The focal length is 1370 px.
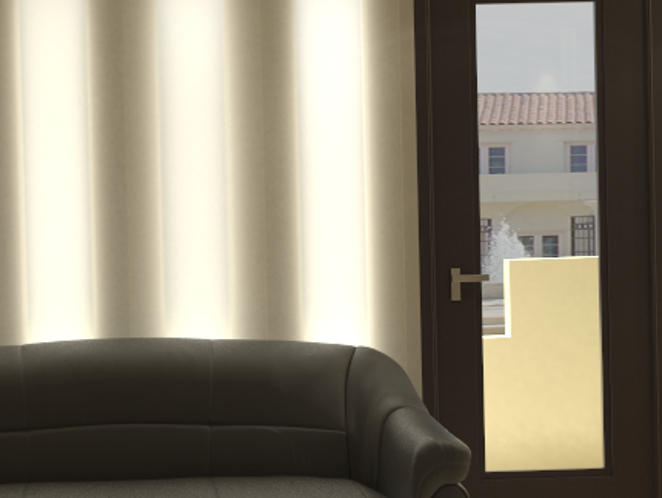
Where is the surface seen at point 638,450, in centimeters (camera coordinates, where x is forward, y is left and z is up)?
(577, -123, -82)

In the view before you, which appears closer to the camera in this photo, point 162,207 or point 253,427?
point 253,427

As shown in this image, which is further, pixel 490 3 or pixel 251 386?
pixel 490 3

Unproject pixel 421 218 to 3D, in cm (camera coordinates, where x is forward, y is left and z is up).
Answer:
(558, -36, 12)

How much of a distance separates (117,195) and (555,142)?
1.79 meters

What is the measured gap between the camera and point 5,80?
17.3 feet

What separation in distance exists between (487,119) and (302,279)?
1.00 m

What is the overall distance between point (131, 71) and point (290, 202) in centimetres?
82

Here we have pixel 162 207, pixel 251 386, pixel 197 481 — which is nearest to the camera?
pixel 197 481

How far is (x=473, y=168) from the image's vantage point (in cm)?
564

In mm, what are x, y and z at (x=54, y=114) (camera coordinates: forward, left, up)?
(5316, 1091, 531)

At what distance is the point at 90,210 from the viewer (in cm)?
535

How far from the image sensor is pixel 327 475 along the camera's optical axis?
5084 mm

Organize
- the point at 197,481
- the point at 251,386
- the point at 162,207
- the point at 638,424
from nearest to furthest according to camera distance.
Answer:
the point at 197,481
the point at 251,386
the point at 162,207
the point at 638,424

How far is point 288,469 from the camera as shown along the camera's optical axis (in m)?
5.06

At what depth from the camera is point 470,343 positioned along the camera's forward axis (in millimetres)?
5651

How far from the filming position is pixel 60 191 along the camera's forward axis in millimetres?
5330

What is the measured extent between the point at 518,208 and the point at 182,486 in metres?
1.89

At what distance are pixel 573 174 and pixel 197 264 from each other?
5.18 ft

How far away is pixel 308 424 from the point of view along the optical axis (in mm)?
5083

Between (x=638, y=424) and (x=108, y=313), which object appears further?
(x=638, y=424)

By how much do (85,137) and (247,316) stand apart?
37.8 inches

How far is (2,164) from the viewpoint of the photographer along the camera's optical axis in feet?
17.4
